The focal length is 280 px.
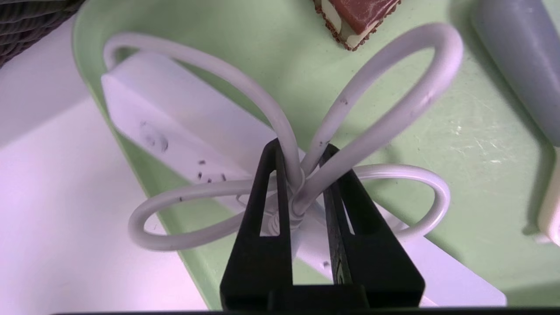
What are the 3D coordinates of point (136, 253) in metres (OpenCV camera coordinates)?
(-0.117, 0.077, 0.229)

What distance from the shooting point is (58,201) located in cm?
23.1

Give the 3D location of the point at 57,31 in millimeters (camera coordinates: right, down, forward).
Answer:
(-152, -87, 191)

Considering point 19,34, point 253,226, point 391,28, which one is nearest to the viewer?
point 253,226

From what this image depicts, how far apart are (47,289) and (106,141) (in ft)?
0.57

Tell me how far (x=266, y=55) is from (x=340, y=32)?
0.05 meters

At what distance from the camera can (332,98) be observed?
16.5 cm

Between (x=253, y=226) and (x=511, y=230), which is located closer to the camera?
(x=253, y=226)

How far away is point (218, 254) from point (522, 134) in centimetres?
20.4

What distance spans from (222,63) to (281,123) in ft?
0.19

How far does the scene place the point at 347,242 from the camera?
0.297 feet

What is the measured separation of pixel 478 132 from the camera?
154 mm

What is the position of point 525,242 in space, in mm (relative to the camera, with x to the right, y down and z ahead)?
(144, 49, 164)

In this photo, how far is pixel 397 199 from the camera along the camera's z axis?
17.3cm

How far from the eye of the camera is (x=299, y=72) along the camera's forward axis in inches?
6.48

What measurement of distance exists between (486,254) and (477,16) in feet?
0.45

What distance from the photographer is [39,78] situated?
0.669ft

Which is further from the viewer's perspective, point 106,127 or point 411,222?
point 106,127

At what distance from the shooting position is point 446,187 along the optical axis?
165 mm

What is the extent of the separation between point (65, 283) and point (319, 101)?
0.28 metres

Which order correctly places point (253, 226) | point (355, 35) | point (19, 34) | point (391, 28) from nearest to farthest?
point (253, 226)
point (355, 35)
point (391, 28)
point (19, 34)

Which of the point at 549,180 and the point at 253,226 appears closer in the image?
the point at 253,226

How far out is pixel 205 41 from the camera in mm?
171
